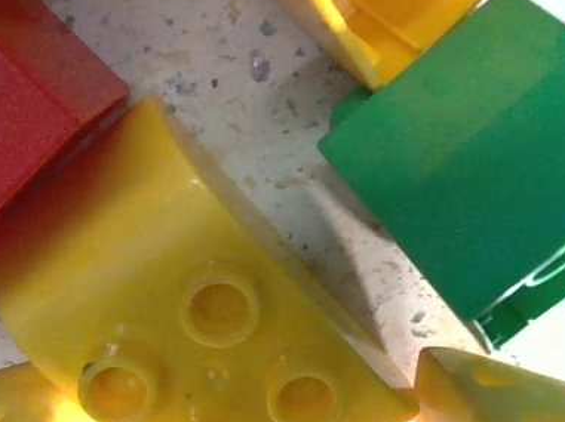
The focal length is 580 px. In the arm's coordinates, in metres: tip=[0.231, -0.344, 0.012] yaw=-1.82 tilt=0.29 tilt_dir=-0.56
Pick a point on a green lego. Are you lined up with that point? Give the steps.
Green lego: at (518, 159)
Where the gripper would land: (261, 376)
Offset right in the image ≈ 0.027 m
Offset up in the image ≈ 0.040 m
Image right, in the arm's axes = (cos(yaw), sin(yaw)) = (cos(-1.82), sin(-1.82)) = (-0.247, -0.969)
Image up, in the arm's axes = (-sin(yaw), cos(yaw)) = (0.969, -0.247)
Move = offset right × image right + offset up × image up = 0.027 × (-0.247, -0.969) + 0.040 × (0.969, -0.247) = (0.032, -0.036) m
Target = tip + move = (0.231, -0.344) + (0.032, -0.036) = (0.263, -0.380) m
Distance to move = √(0.032² + (-0.036)²) = 0.048 m
Lined up (within 0.02 m)? 0.048 ≥ 0.02, so no
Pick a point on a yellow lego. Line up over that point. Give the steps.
Yellow lego: at (143, 283)
Where the gripper would land: (261, 376)
Offset right in the image ≈ -0.015 m
Offset up in the image ≈ 0.027 m
Image right, in the arm's axes = (cos(yaw), sin(yaw)) = (cos(-1.82), sin(-1.82)) = (-0.247, -0.969)
Image up, in the arm's axes = (-sin(yaw), cos(yaw)) = (0.969, -0.247)
Move = offset right × image right + offset up × image up = -0.015 × (-0.247, -0.969) + 0.027 × (0.969, -0.247) = (0.030, 0.008) m
Target = tip + move = (0.231, -0.344) + (0.030, 0.008) = (0.261, -0.336) m
Distance to move = √(0.030² + 0.008²) = 0.031 m
Lined up before the move (within 0.02 m)? 0.031 ≥ 0.02, so no
